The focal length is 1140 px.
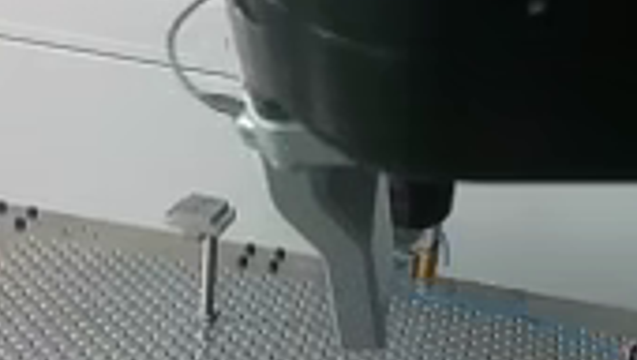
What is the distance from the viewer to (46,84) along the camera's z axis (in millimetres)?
1623

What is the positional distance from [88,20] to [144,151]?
0.199 meters

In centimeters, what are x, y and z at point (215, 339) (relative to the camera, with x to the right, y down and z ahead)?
(-8.6, 13.3, 96.7)

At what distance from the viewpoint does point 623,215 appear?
4.934ft

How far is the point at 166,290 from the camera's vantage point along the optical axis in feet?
3.415

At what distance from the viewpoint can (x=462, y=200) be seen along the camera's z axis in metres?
1.554

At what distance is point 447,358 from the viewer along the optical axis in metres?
0.968

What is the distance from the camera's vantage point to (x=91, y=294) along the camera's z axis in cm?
102.4

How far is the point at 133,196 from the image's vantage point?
1657 millimetres

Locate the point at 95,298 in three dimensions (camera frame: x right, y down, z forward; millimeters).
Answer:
(-189, 103, 1015)

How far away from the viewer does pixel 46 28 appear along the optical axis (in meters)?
1.620

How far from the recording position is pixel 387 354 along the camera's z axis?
3.176 ft

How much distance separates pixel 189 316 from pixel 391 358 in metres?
0.178

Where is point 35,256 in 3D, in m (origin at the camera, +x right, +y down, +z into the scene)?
(-0.252, 0.071, 1.082)
